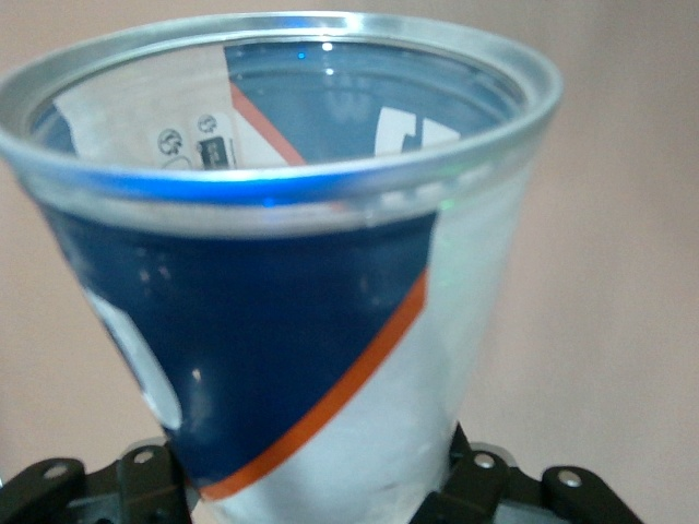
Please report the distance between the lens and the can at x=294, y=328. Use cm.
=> 6.2 cm
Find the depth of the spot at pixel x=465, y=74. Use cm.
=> 13.6 cm
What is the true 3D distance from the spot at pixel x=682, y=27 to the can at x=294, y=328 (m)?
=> 0.226 m
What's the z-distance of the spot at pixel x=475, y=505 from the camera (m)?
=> 0.087 m
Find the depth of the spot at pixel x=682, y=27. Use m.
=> 0.184 m
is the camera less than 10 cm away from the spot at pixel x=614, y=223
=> No
